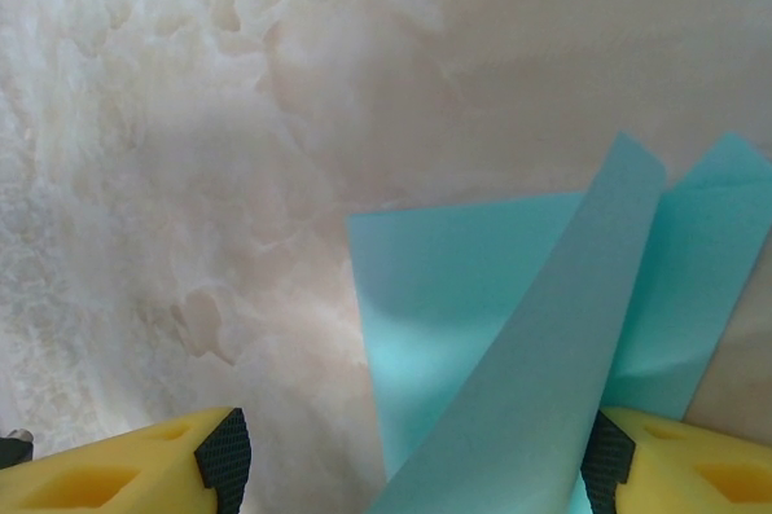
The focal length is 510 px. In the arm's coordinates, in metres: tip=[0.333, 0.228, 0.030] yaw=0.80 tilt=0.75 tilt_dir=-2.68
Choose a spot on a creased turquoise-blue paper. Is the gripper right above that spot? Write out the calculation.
Creased turquoise-blue paper: at (442, 273)
Where the gripper would land: (418, 432)
Gap right in the image ≈ -0.011 m, ignoring height (the point only appears right of the landing spot because of the viewpoint)
Gap up in the image ≈ 0.024 m
Image right, in the arm's axes = (cos(yaw), sin(yaw)) = (cos(0.80), sin(0.80)) = (0.697, 0.717)
Image up, in the arm's axes = (-sin(yaw), cos(yaw)) = (-0.717, 0.697)
Move = gap right × image right + gap up × image up = -0.011 × (0.697, 0.717) + 0.024 × (-0.717, 0.697) = (-0.025, 0.009) m
Goal = tip + move = (0.333, 0.228) + (-0.025, 0.009) = (0.308, 0.237) m
Distance to move = √((-0.025)² + 0.009²) = 0.027 m
Lined up (within 0.02 m)? 0.027 ≥ 0.02, so no
